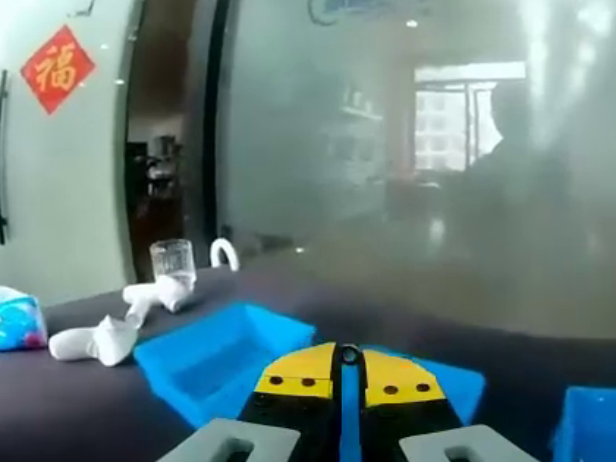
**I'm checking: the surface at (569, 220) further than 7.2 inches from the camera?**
Yes.

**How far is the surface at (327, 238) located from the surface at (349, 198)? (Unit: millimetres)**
88

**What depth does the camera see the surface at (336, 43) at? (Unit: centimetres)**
46.4

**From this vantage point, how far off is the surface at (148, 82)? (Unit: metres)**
1.140

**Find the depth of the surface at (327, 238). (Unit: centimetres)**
55.6

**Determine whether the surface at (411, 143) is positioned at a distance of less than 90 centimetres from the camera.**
Yes.

